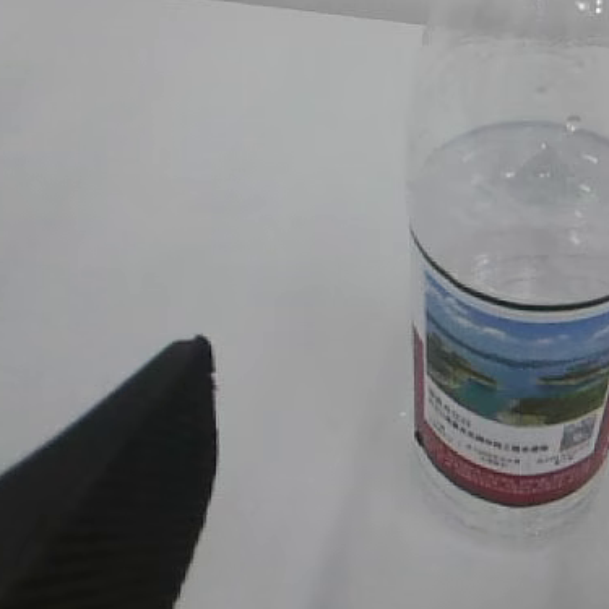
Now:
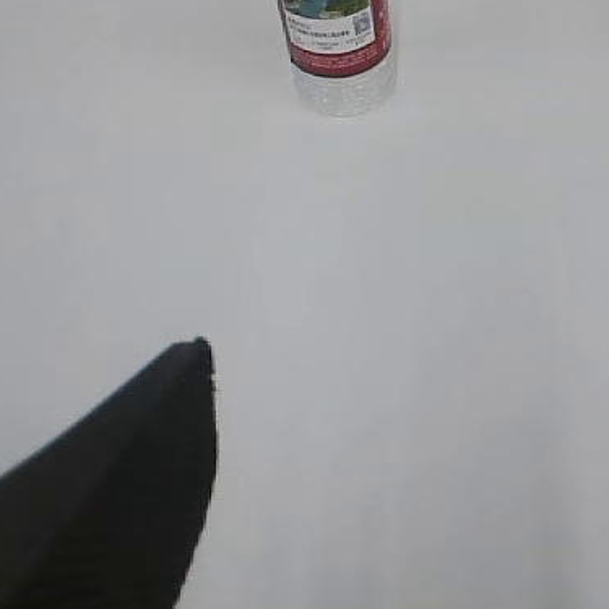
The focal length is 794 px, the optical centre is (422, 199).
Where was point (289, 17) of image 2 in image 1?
[432, 388]
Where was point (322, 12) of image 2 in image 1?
[504, 412]
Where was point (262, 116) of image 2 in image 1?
[345, 508]
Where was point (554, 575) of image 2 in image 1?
out of view
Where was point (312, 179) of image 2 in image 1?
out of view
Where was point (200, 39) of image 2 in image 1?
[277, 316]
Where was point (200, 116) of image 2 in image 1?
[238, 484]
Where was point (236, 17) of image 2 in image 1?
[341, 282]
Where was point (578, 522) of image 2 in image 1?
out of view
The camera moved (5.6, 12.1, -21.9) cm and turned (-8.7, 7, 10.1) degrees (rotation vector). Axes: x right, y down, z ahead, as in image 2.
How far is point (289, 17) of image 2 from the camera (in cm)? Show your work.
In image 1: (432, 388)
Lens distortion: small
With the camera's turn undone = (432, 388) rotated by (8.7, -7, -10.1) degrees = (358, 269)
Disparity in y = 269 - 17 = 252 px
Pixels from centre = 269 - 199 = 70 px
Depth = (focal length * move down - pixels from centre * move ahead) / disparity = (794 * 12.1 - 70 * (-21.9)) / 252 = (9607.4 - (-1533)) / 252 = 11140.4 / 252 = 44.2 cm
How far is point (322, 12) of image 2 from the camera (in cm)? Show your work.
In image 1: (504, 412)
Lens distortion: small
With the camera's turn undone = (504, 412) rotated by (8.7, -7, -10.1) degrees = (431, 278)
Disparity in y = 278 - 12 = 266 px
Pixels from centre = 278 - 199 = 79 px
Depth = (focal length * move down - pixels from centre * move ahead) / disparity = (794 * 12.1 - 79 * (-21.9)) / 266 = (9607.4 - (-1730.1)) / 266 = 11337.5 / 266 = 42.6 cm
